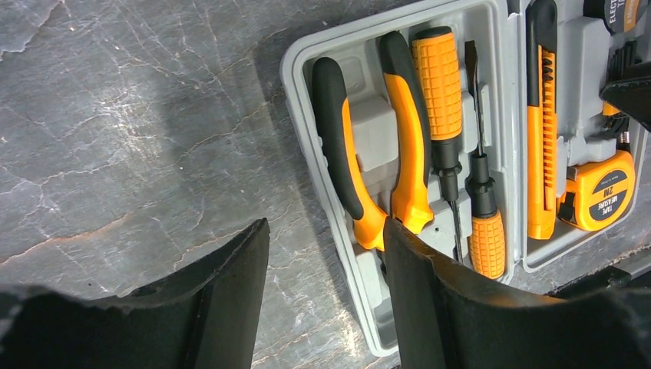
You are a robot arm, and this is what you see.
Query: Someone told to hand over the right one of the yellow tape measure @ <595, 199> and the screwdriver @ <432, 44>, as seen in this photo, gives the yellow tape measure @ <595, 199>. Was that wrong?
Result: no
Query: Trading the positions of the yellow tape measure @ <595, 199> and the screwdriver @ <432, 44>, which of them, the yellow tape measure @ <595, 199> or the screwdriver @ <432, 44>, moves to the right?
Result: the screwdriver
